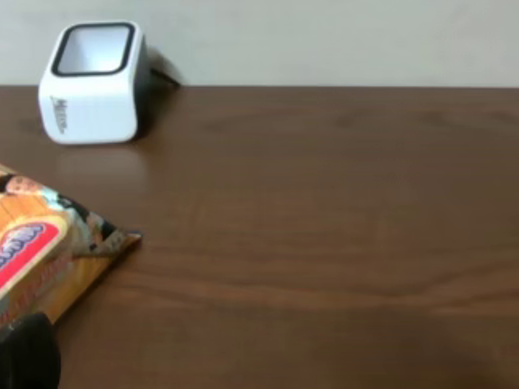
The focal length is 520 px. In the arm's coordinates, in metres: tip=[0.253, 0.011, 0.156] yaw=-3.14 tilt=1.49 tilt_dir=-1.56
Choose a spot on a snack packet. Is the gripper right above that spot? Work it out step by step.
Snack packet: at (20, 248)
Spot straight below the gripper: below the picture
Error right in the picture ≈ -0.167 m
Error up in the picture ≈ 0.160 m
Picture right, in the arm's axes = (cos(yaw), sin(yaw)) = (cos(-3.14), sin(-3.14)) = (-1.000, -0.002)
Picture up, in the arm's axes = (-sin(yaw), cos(yaw)) = (0.002, -1.000)
Move = error right × picture right + error up × picture up = -0.167 × (-1.000, -0.002) + 0.160 × (0.002, -1.000) = (0.167, -0.160) m
New position = tip + move = (0.253, 0.011) + (0.167, -0.160) = (0.420, -0.149) m
Length of the move = √(0.167² + (-0.160)²) = 0.231 m
Lined up (within 0.02 m)? 0.231 ≥ 0.02, so no
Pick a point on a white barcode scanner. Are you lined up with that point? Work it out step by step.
White barcode scanner: at (95, 84)
Spot straight below the gripper: below the picture
Error right in the picture ≈ -0.200 m
Error up in the picture ≈ 0.373 m
Picture right, in the arm's axes = (cos(yaw), sin(yaw)) = (cos(-3.14), sin(-3.14)) = (-1.000, -0.002)
Picture up, in the arm's axes = (-sin(yaw), cos(yaw)) = (0.002, -1.000)
Move = error right × picture right + error up × picture up = -0.200 × (-1.000, -0.002) + 0.373 × (0.002, -1.000) = (0.201, -0.373) m
New position = tip + move = (0.253, 0.011) + (0.201, -0.373) = (0.454, -0.362) m
Length of the move = √(0.201² + (-0.373)²) = 0.424 m
Lined up (within 0.02 m)? 0.424 ≥ 0.02, so no
